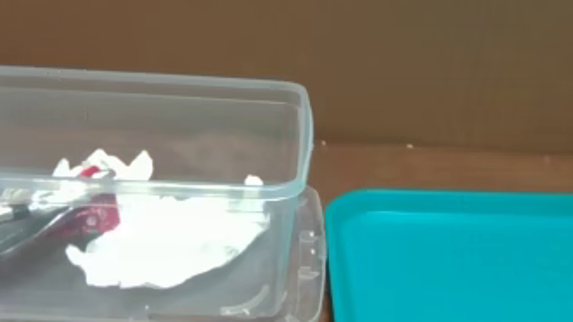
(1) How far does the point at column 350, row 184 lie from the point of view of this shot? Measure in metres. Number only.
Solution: 0.533
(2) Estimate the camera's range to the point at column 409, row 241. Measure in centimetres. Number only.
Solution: 43.4
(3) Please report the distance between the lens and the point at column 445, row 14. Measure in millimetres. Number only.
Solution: 565
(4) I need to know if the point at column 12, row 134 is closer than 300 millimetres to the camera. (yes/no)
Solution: no
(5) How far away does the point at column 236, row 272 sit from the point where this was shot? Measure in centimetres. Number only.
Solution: 33.5
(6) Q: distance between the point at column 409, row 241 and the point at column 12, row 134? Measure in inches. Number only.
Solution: 13.2
